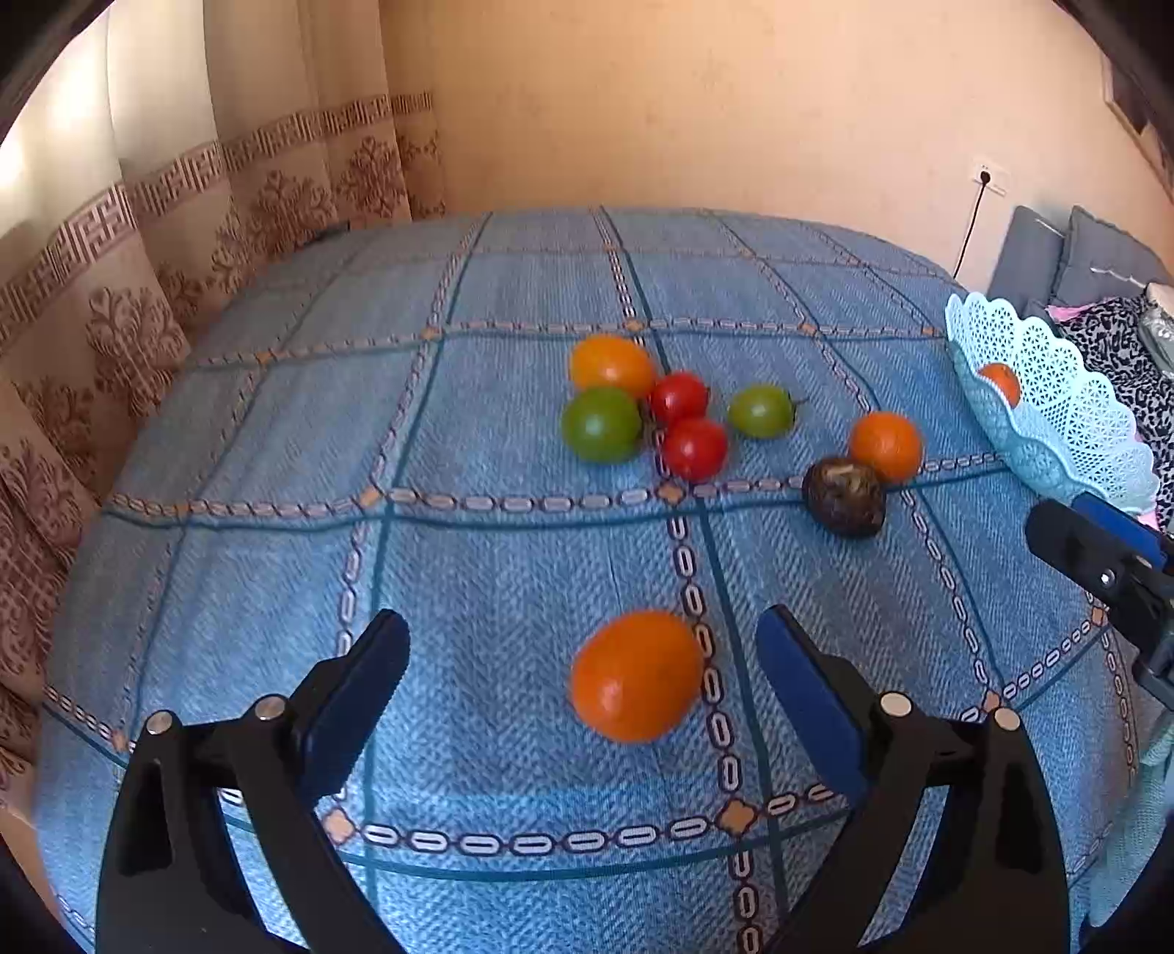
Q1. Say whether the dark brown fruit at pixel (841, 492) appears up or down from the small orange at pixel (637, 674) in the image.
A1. Up

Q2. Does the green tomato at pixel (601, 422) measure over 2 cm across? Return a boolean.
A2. True

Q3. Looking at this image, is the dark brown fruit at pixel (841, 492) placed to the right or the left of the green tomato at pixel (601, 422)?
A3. Right

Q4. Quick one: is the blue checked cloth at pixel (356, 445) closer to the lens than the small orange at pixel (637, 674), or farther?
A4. Farther

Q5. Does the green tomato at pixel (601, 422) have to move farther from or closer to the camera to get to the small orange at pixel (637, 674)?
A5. Closer

